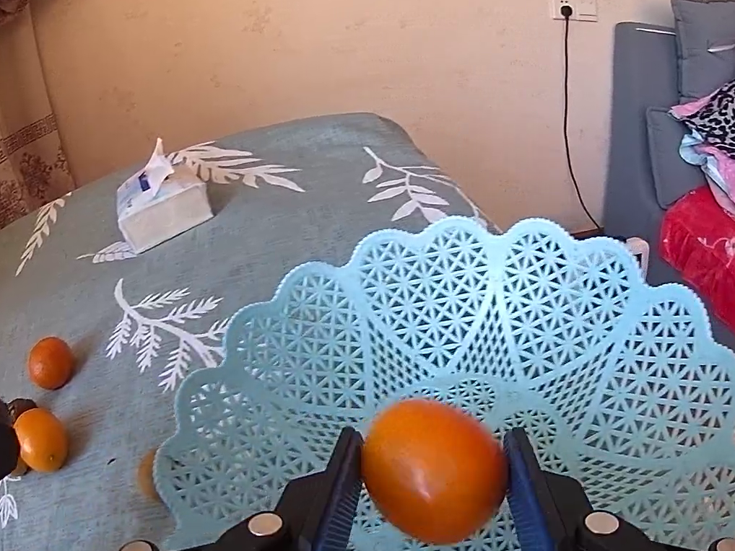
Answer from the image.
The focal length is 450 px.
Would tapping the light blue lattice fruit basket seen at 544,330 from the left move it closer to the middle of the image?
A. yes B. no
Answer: B
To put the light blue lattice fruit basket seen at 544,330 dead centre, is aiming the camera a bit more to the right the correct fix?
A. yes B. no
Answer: A
